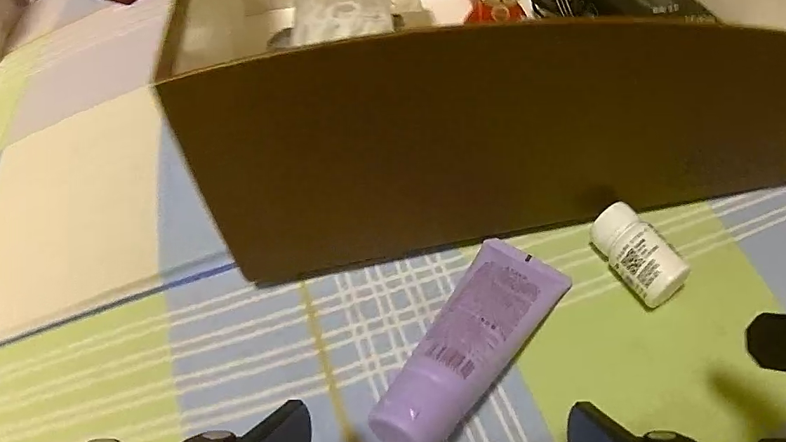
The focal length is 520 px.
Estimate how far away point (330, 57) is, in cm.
13.9
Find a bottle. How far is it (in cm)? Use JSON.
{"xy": [635, 250], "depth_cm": 22.2}
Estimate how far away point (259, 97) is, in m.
0.144
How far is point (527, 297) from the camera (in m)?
0.222
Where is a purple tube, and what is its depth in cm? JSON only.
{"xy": [507, 291], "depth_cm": 22.2}
